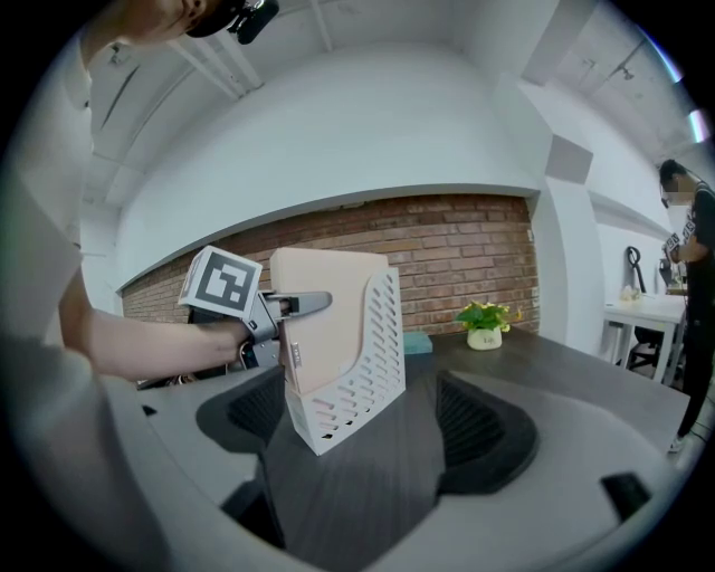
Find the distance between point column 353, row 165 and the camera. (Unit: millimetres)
It's roughly 653 mm from the lens.
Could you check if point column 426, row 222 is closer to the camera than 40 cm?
no
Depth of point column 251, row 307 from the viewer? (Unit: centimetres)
Its depth is about 16.5 cm.
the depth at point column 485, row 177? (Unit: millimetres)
Depth: 569 mm.
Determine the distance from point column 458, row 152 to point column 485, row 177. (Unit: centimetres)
Roughly 16.6 cm.
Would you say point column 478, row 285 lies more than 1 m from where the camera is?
no
